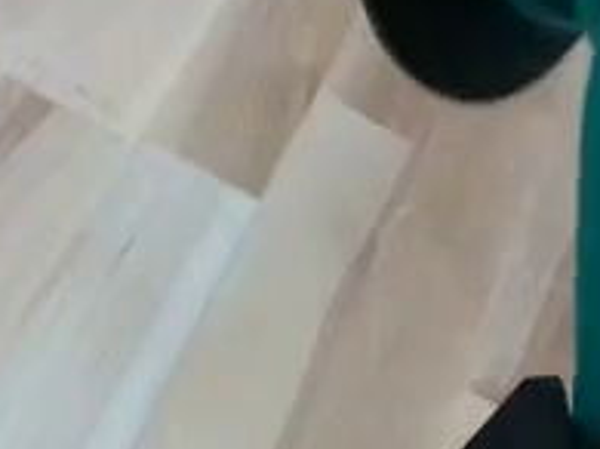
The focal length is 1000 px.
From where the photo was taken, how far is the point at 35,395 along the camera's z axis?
292mm

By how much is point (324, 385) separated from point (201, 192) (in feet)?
0.24

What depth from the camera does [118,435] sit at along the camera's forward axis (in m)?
0.29

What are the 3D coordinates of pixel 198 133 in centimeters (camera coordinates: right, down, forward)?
(-3.2, -3.0, 34.3)

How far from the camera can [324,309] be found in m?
0.33

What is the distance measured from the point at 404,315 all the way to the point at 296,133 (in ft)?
0.24

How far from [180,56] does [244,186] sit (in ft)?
0.17

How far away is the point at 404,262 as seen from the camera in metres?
0.35

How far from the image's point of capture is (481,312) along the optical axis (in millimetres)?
350

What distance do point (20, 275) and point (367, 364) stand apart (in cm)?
10.9

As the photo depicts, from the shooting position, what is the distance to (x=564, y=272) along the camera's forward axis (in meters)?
0.37

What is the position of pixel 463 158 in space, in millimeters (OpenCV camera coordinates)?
(63, -25, 375)

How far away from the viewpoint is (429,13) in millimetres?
93

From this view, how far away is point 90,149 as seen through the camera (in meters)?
0.33

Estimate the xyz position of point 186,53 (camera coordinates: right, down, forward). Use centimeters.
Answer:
(-3.7, -5.8, 35.5)

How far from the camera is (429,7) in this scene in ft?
0.30
